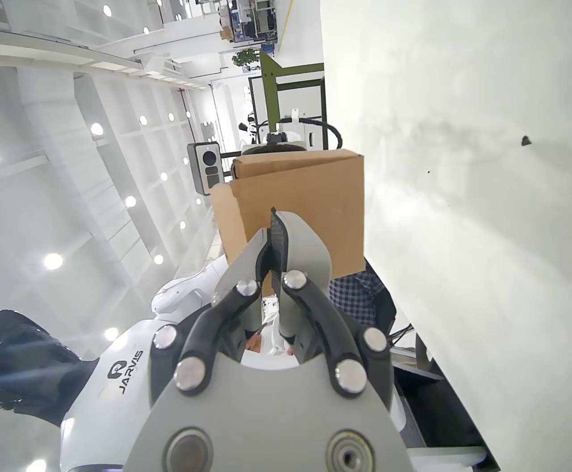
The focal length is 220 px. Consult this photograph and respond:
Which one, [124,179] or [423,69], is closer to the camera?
[423,69]

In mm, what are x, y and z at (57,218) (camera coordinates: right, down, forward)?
(-3729, -141, 3257)

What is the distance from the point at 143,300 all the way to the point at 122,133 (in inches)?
132.86

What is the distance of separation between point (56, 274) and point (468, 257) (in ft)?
15.605

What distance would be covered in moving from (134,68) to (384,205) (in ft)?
18.446

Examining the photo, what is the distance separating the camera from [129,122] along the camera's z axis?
433.8cm

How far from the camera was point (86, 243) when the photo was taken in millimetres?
3614

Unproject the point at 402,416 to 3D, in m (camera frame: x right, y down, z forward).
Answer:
(0.230, 0.367, 0.383)

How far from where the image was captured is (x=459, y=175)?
214mm

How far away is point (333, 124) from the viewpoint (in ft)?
1.857

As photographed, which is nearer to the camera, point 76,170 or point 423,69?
point 423,69

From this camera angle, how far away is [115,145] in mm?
4005

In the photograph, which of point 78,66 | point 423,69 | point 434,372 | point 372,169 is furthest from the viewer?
point 78,66

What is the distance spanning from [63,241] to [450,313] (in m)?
4.891

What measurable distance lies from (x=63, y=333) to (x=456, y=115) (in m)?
4.826

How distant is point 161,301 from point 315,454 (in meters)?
0.623

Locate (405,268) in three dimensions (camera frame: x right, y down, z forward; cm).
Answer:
(20.2, 6.9, 34.9)

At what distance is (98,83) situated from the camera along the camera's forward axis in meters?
3.675

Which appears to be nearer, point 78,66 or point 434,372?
point 434,372

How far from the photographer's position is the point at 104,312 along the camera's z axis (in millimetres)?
3562

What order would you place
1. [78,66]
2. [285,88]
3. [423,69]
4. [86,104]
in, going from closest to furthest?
[423,69], [285,88], [78,66], [86,104]

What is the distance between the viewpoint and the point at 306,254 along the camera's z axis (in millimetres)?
103

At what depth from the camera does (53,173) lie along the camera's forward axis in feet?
10.814
